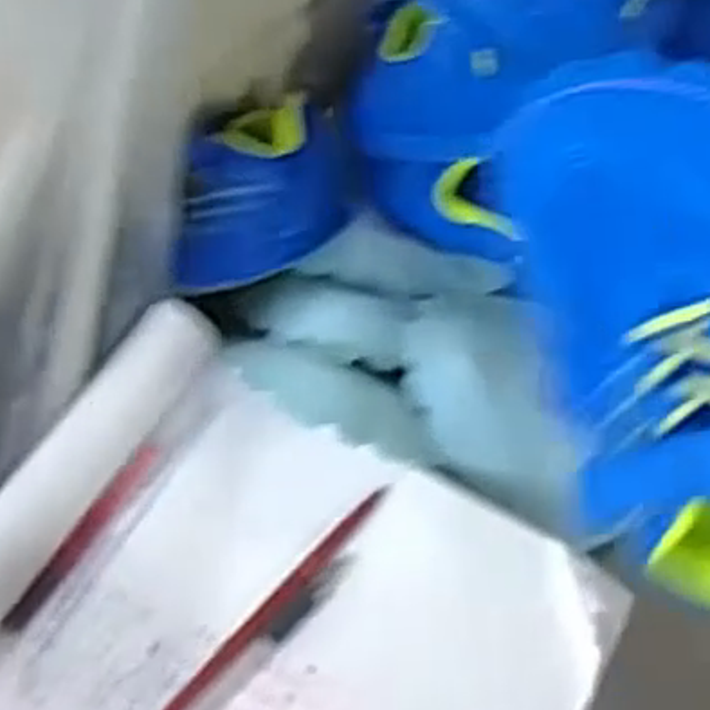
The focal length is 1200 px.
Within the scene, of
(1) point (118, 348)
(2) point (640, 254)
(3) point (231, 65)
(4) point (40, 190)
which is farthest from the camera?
(3) point (231, 65)

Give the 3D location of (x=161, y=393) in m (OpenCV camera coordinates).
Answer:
(-0.093, 0.018, 0.600)

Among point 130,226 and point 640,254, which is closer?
point 640,254

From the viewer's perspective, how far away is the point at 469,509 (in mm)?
583

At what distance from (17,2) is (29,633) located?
0.898 ft

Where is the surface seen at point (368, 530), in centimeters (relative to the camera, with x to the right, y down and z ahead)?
(0.7, 8.4, 58.0)

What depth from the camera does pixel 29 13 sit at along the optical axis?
1.578 feet

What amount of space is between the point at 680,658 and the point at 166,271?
49.6 cm

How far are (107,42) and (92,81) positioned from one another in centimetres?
1.8

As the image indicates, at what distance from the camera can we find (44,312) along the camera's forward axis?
0.548 meters

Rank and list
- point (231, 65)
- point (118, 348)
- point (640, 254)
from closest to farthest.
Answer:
1. point (640, 254)
2. point (118, 348)
3. point (231, 65)

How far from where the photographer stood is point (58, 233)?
532 mm

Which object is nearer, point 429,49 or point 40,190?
point 40,190

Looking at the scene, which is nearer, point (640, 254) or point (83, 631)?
point (640, 254)

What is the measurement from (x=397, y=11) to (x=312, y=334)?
177 mm

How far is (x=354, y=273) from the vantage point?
0.680 m

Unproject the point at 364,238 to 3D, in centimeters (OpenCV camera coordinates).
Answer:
(0.6, -6.7, 68.5)

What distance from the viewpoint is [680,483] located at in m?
0.370

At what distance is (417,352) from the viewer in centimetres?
62.5

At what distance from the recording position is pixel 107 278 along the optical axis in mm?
560

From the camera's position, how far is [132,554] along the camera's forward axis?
1.900 feet

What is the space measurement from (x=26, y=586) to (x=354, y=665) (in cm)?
15.2

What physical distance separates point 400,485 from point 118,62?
23.7 cm
